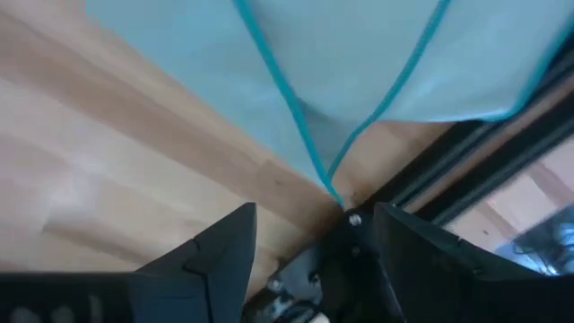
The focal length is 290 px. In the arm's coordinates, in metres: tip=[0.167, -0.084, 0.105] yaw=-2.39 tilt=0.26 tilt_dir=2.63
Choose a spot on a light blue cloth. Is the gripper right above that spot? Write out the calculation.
Light blue cloth: pixel (308, 68)
Where the gripper would land: (291, 100)
Offset right in the image ≈ 0.011 m
Offset up in the image ≈ 0.019 m
Image right, in the arm's axes = (cos(yaw), sin(yaw)) = (cos(-2.39), sin(-2.39)) = (-0.731, -0.683)
Image up, in the arm's axes = (-sin(yaw), cos(yaw)) = (0.683, -0.731)
Move = offset right · image right + offset up · image up = 0.011 · (-0.731, -0.683) + 0.019 · (0.683, -0.731) = (0.005, -0.021) m
Target = tip + move = (0.167, -0.084) + (0.005, -0.021) = (0.172, -0.105) m
Length of the move = √(0.005² + (-0.021)²) = 0.022 m
Lined up (within 0.02 m)? 0.022 ≥ 0.02, so no
